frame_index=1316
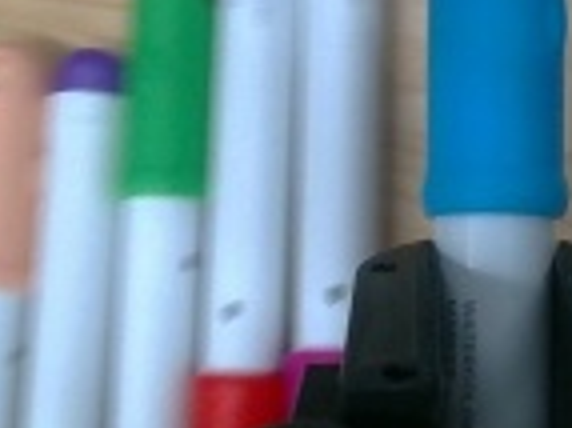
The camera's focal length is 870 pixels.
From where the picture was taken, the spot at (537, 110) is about 9.5 cm away.
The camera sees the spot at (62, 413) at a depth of 15.9 cm.
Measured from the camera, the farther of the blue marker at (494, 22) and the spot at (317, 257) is the spot at (317, 257).
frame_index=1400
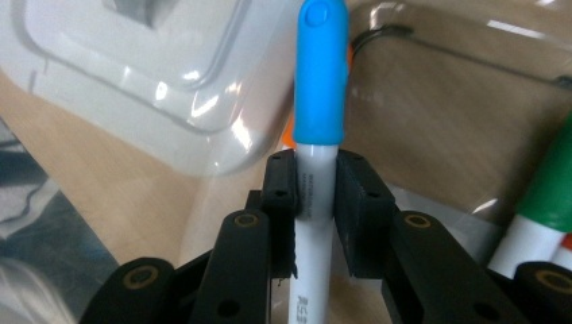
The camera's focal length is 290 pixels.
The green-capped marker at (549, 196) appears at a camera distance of 10.2 cm.
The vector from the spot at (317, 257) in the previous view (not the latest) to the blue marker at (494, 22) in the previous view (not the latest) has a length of 6.3 cm.
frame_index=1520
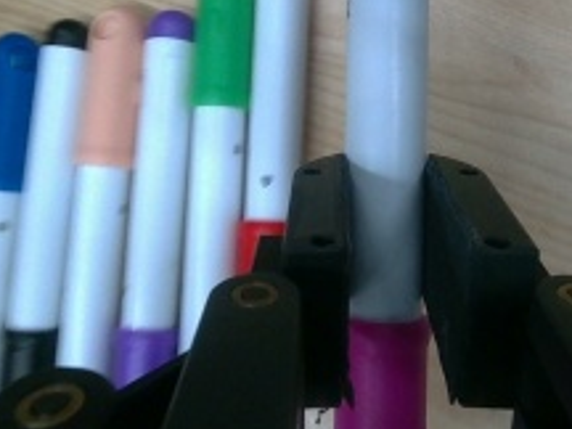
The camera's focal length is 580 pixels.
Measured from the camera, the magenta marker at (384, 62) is 9.5 cm away.
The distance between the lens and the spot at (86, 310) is 16.5 cm.
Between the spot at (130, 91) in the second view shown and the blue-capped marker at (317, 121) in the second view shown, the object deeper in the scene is the spot at (130, 91) in the second view shown.
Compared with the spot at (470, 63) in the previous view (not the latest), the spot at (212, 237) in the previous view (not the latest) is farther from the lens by 4.0 cm.
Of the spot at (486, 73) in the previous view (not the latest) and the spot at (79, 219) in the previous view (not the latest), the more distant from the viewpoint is the spot at (79, 219) in the previous view (not the latest).
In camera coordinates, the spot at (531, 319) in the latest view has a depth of 7.2 cm.
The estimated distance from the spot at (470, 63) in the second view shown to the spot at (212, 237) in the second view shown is 14.6 cm.
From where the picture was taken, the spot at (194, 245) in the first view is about 15.9 cm away.
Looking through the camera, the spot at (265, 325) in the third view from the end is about 15.1 cm away.
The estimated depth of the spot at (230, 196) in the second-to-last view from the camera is 15.2 cm.
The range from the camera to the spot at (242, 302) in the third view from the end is 15.1 cm.
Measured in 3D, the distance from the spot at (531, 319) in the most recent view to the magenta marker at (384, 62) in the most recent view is 4.8 cm.
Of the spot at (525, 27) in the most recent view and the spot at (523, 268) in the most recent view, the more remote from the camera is the spot at (525, 27) in the most recent view.
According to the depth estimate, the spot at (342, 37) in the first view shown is 15.4 cm from the camera.
